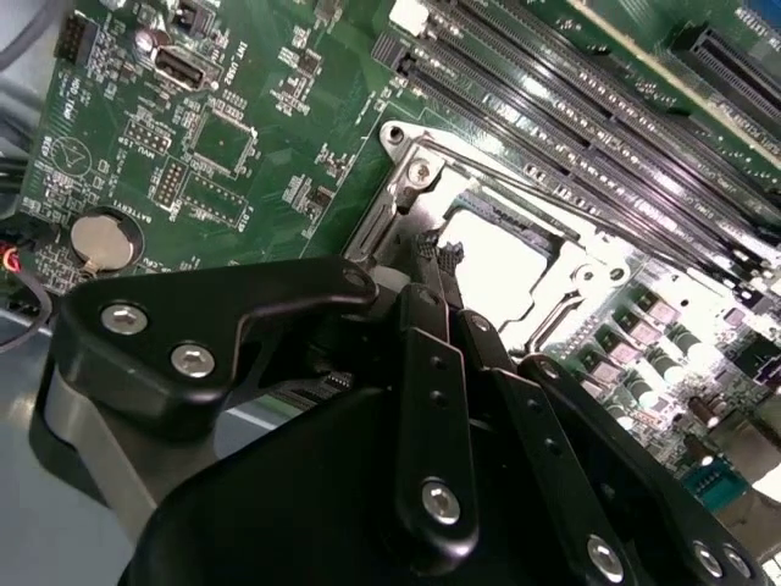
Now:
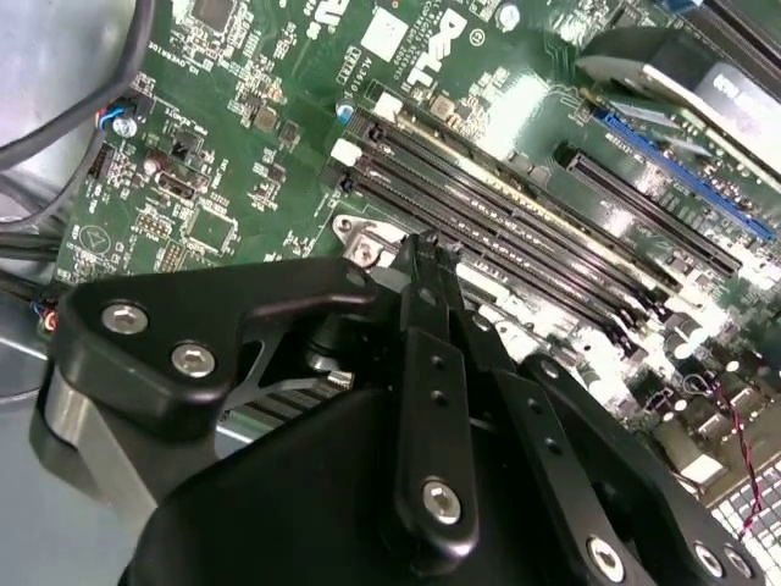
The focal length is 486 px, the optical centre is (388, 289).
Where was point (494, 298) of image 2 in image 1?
[578, 235]
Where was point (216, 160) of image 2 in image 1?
[231, 44]
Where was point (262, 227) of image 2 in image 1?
[289, 139]
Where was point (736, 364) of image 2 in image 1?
out of view
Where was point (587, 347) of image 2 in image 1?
[684, 301]
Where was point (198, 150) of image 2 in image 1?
[207, 29]
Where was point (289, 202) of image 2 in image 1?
[325, 103]
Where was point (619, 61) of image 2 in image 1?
out of view
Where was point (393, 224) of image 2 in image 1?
[457, 134]
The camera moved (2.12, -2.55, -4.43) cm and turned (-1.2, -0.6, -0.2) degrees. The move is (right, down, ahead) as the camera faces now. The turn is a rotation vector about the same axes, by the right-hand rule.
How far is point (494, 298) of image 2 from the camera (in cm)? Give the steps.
Same point in image 1: (578, 235)
Lens distortion: small
With the camera's turn undone = (578, 235) rotated by (1.2, 0.6, 0.2) degrees = (585, 225)
Disparity in x = 585 − 494 = 91 px
Pixels from centre = 585 − 388 = 197 px
Depth = (focal length × move right − pixels from centre × move ahead) / disparity = (486 × 2.12 − 197 × (-4.43)) / 91 = (1030.32 − (-872.71)) / 91 = 1903.03 / 91 = 20.9 cm
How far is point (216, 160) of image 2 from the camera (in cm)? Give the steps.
Same point in image 1: (231, 44)
Lens distortion: small
With the camera's turn undone = (231, 44) rotated by (1.2, 0.6, 0.2) degrees = (236, 31)
Disparity in y = 31 − 160 = -129 px
Pixels from centre = 31 − 289 = -258 px
Depth = (focal length × move down − pixels from centre × move ahead) / disparity = (486 × (-2.55) − (-258) × (-4.43)) / (-129) = (-1239.3 − 1142.94) / (-129) = -2382.24 / (-129) = 18.5 cm
